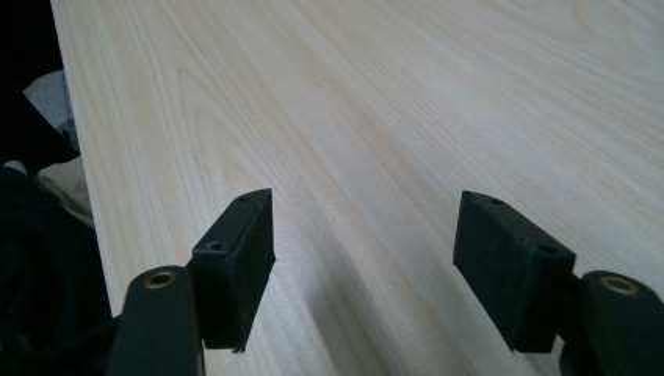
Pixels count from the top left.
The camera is 4.7 inches above the table.
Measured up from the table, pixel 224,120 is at 0.0 inches.
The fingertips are 0.7 inches off the table.
